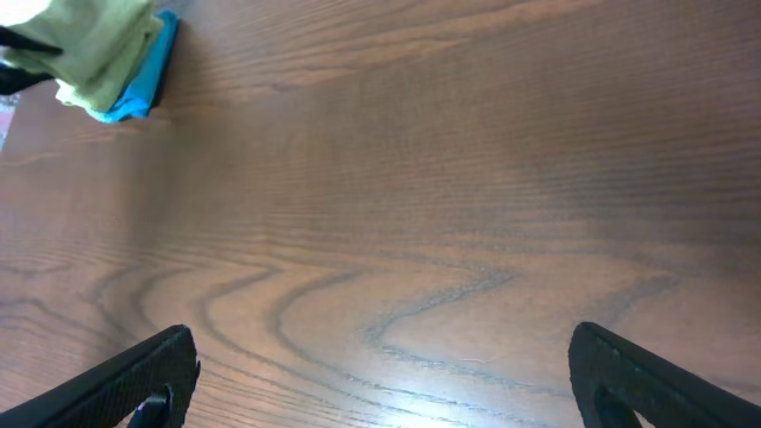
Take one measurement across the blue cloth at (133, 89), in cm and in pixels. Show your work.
Actual size ≈ 15.7 cm
Opposite edges: (109, 123), (175, 32)
Size in the image = √((175 - 109)² + (123 - 32)²) = 112 px
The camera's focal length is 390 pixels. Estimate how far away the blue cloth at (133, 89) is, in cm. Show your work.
Distance from the camera = focal length · actual size / size in the image = 390 · 15.7 / 112 = 54.7 cm
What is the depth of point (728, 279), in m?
0.189
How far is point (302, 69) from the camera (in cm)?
38.2
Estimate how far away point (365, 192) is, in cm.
31.0
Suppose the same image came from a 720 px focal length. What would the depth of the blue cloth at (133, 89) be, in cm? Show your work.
Distance from the camera = focal length · actual size / size in the image = 720 · 15.7 / 112 = 100.9 cm
